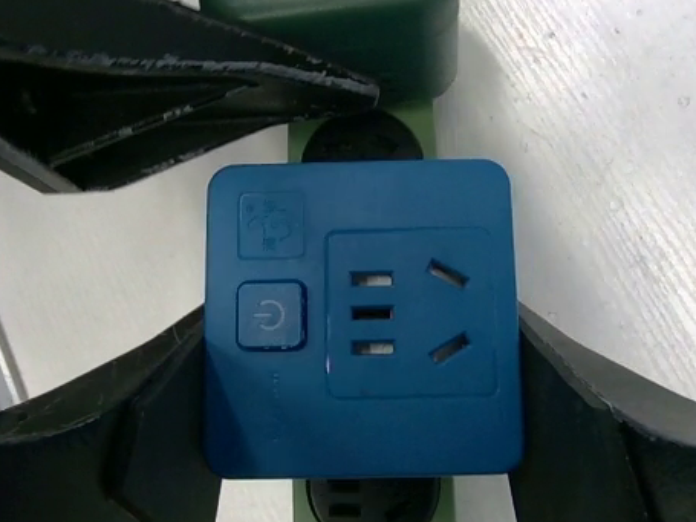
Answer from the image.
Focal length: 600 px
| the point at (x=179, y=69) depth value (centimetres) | 11.2 |
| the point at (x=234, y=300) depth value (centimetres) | 11.4 |
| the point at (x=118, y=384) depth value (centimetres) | 9.0 |
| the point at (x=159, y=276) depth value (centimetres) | 25.4 |
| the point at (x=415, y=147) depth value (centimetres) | 15.6 |
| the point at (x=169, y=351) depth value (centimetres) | 10.5 |
